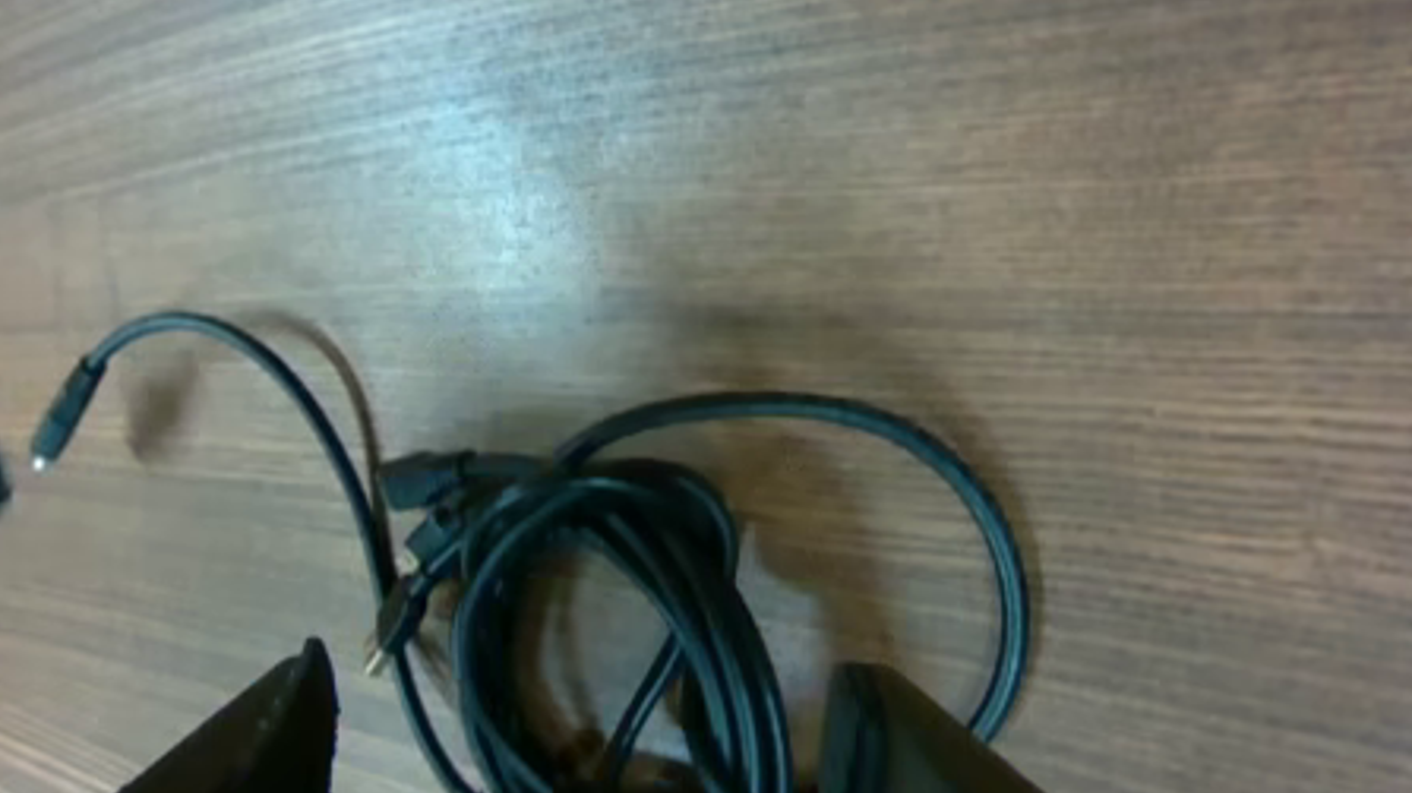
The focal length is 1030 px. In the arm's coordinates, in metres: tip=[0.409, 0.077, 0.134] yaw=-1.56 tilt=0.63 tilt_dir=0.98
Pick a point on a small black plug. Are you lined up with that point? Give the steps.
Small black plug: at (74, 399)
Where the gripper would land, going straight down: (943, 451)
Offset right in the image ≈ -0.316 m
Offset up in the image ≈ -0.016 m (measured parallel to the ground, though from here the point appears above the landing spot)
Image right, in the arm's axes = (cos(yaw), sin(yaw)) = (cos(-1.56), sin(-1.56)) = (0.011, -1.000)
Image up, in the arm's axes = (-sin(yaw), cos(yaw)) = (1.000, 0.011)
Move = offset right × image right + offset up × image up = -0.316 × (0.011, -1.000) + (-0.016) × (1.000, 0.011) = (-0.019, 0.316) m
Target = tip + move = (0.409, 0.077) + (-0.019, 0.316) = (0.390, 0.393) m
Distance to move = √((-0.019)² + 0.316²) = 0.317 m
Lined up (within 0.02 m)? 0.317 ≥ 0.02, so no
